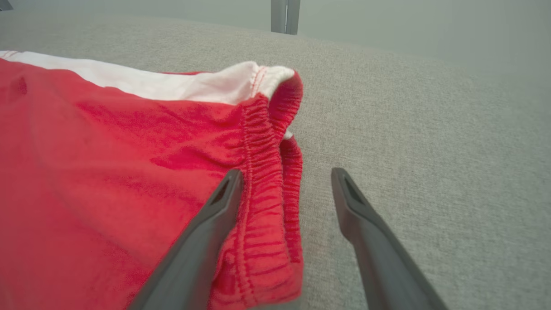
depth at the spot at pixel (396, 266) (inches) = 2.5
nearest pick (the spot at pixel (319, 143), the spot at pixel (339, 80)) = spot at pixel (319, 143)
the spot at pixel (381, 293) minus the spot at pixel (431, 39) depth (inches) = -16.7
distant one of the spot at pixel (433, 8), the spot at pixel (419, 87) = spot at pixel (433, 8)
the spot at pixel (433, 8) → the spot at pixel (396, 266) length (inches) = 22.9
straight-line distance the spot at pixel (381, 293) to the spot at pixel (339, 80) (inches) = 7.4
